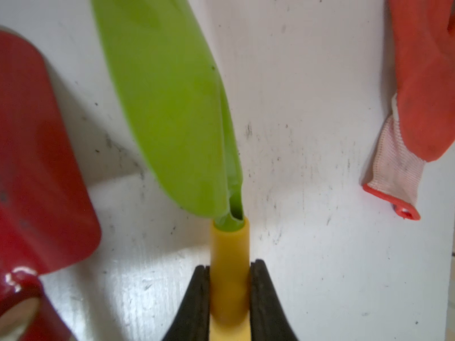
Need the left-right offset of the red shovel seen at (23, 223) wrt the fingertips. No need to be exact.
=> left 7 cm
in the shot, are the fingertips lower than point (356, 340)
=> no
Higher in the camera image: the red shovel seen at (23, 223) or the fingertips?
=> the red shovel seen at (23, 223)
